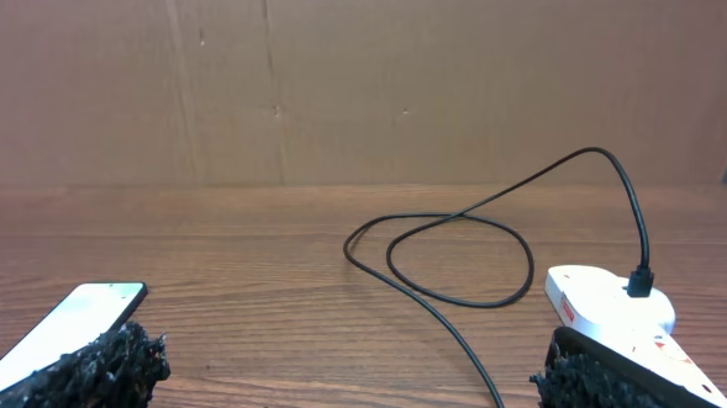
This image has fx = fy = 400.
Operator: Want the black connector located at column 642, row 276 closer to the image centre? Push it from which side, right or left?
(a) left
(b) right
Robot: b
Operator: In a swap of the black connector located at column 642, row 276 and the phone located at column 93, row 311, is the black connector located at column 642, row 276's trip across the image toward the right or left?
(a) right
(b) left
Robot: b
